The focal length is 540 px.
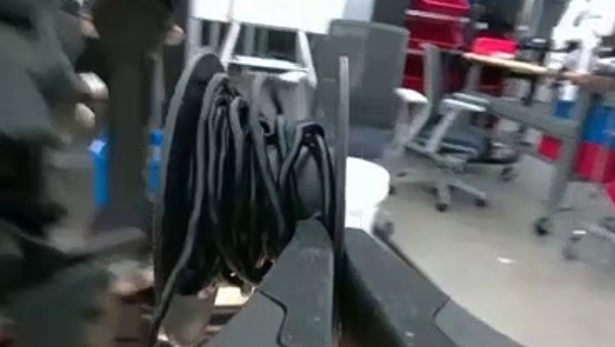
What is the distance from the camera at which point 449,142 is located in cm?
359.6

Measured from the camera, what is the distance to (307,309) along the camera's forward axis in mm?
70

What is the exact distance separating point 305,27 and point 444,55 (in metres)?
1.286

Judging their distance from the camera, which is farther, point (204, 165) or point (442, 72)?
point (442, 72)

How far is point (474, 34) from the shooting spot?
14.346ft

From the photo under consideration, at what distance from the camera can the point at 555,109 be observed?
3482 mm

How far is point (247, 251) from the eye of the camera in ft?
0.407

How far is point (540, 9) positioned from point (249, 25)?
2500mm

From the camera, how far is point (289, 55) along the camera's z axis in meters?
5.117

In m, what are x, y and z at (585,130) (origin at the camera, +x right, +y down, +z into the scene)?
(1.612, -0.250, 3.180)

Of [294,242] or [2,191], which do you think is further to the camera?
[2,191]

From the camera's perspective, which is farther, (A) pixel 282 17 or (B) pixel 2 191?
(A) pixel 282 17

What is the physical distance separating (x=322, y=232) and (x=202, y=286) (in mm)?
39

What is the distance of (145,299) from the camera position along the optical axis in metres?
0.585

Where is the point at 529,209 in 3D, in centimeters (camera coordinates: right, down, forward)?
(149.7, 24.0, 372.0)

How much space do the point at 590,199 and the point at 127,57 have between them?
3.314 m

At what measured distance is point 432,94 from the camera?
3596 millimetres
